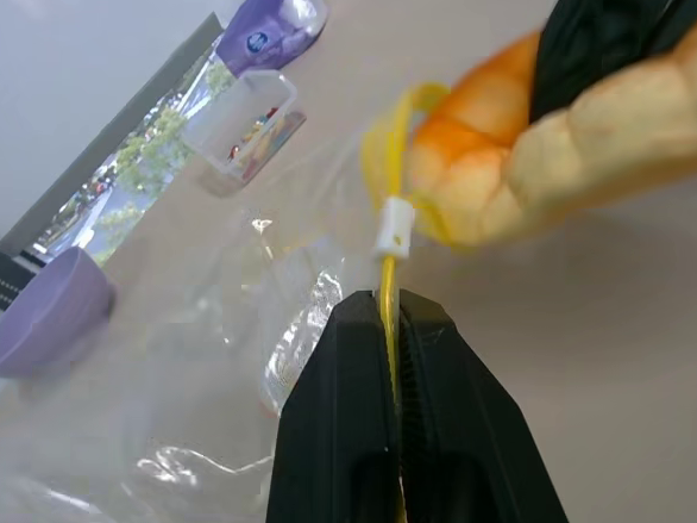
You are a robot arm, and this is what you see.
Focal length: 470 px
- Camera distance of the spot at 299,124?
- 385 millimetres
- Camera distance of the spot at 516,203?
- 117 millimetres
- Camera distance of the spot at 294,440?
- 61 millimetres
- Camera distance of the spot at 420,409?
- 64 millimetres
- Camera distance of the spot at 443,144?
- 133 millimetres
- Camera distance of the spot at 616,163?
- 95 millimetres
